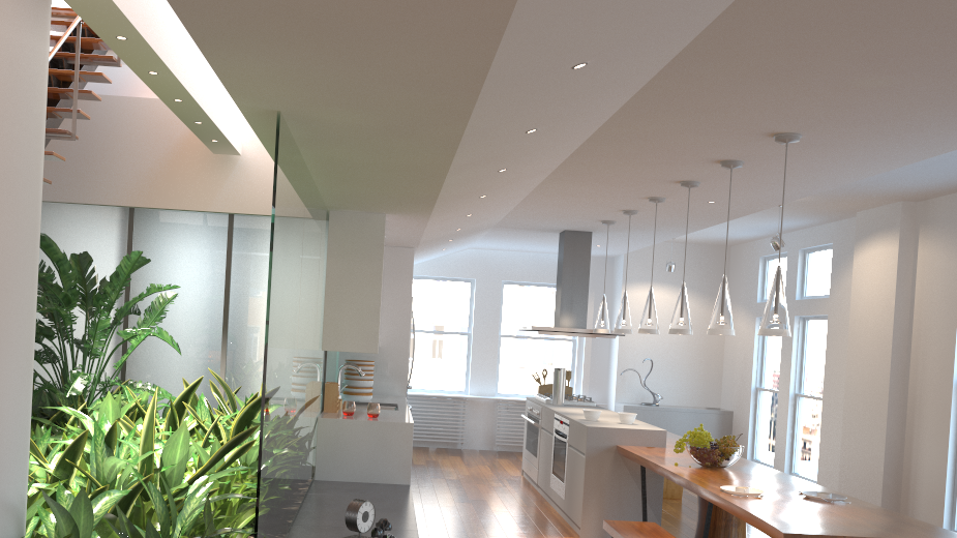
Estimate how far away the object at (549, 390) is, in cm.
959.7
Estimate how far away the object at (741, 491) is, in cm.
486.1
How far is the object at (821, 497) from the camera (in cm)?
483.3
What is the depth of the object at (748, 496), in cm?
475.9
